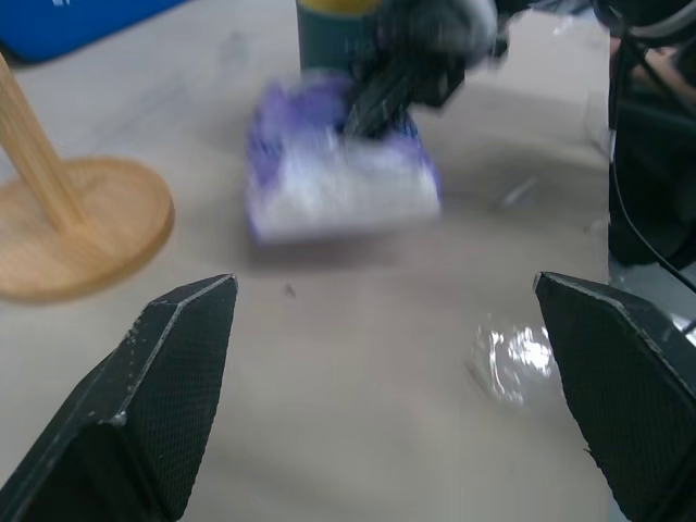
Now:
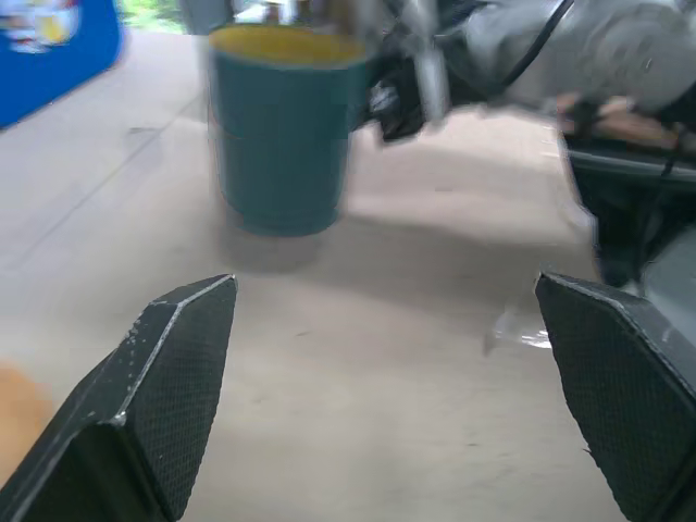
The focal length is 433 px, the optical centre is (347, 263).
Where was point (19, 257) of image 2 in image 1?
[141, 104]
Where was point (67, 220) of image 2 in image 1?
[176, 85]
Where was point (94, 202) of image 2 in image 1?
[195, 76]
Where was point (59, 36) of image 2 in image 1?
out of view
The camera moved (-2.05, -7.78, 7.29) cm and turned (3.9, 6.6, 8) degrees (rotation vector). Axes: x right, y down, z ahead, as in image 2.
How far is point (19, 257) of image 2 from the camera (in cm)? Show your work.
Match in image 1: (141, 104)
Lens distortion: small
Without the rotation = (141, 104) rotated by (-3.9, -6.6, -8) degrees = (62, 162)
Parallax in y = 162 - 257 = -95 px
Pixels from centre = 162 - 263 = -101 px
Depth = (focal length * move down - pixels from centre * move ahead) / parallax = (433 * (-7.78) - (-101) * 7.29) / (-95) = (-3368.74 - (-736.29)) / (-95) = -2632.45 / (-95) = 27.7 cm
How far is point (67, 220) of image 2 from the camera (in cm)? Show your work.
Match in image 1: (176, 85)
Lens distortion: small
Without the rotation = (176, 85) rotated by (-3.9, -6.6, -8) degrees = (98, 139)
Parallax in y = 139 - 220 = -81 px
Pixels from centre = 139 - 263 = -124 px
Depth = (focal length * move down - pixels from centre * move ahead) / parallax = (433 * (-7.78) - (-124) * 7.29) / (-81) = (-3368.74 - (-903.96)) / (-81) = -2464.78 / (-81) = 30.4 cm
